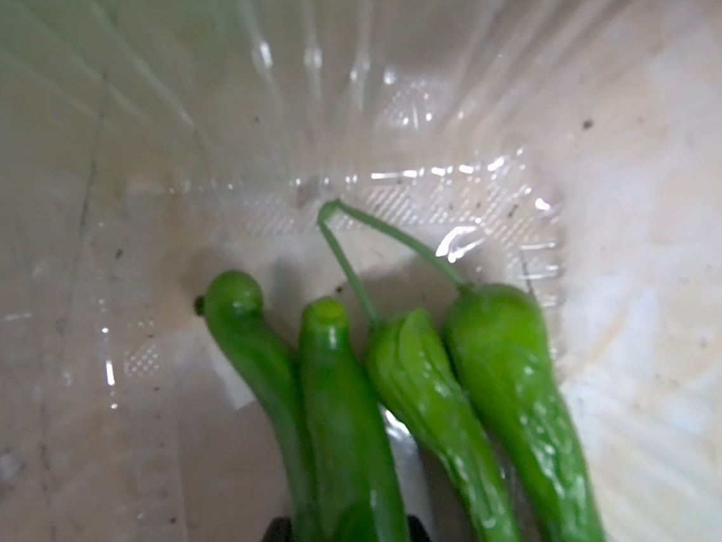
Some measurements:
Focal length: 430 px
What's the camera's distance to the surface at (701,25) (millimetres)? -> 97 millimetres, roughly.
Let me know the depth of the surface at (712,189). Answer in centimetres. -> 9.9 centimetres, roughly.
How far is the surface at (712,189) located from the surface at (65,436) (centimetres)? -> Straight line: 15.0 centimetres.
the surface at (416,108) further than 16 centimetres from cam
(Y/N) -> N.
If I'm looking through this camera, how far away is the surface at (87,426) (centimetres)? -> Its depth is about 8.9 centimetres.
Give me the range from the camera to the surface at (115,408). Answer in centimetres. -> Roughly 8.9 centimetres from the viewpoint.
